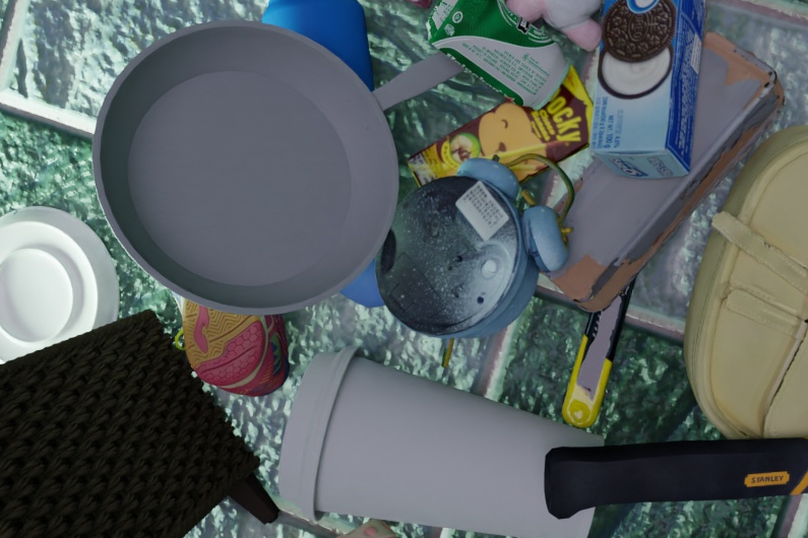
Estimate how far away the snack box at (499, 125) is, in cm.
72.2
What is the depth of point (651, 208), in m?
0.65
